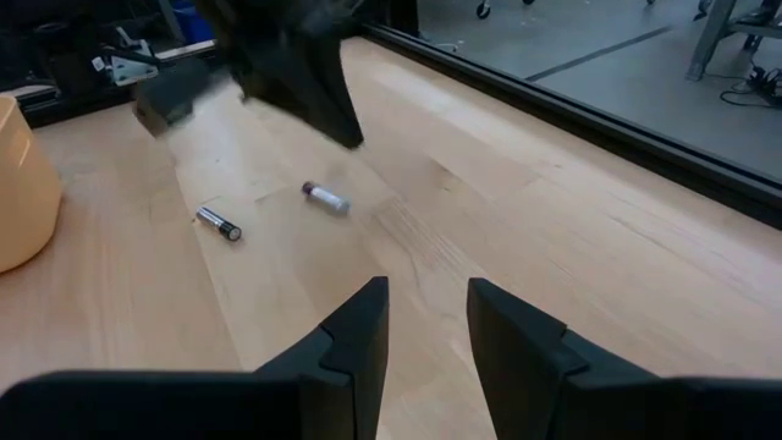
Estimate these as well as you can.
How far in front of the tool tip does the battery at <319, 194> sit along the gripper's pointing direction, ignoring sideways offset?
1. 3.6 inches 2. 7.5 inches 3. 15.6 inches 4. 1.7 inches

2

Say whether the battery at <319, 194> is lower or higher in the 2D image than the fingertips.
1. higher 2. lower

1

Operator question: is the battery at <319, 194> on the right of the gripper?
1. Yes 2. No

2

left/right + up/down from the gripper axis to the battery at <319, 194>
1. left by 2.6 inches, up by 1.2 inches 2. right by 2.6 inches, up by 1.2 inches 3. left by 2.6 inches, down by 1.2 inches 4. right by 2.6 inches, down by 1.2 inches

3

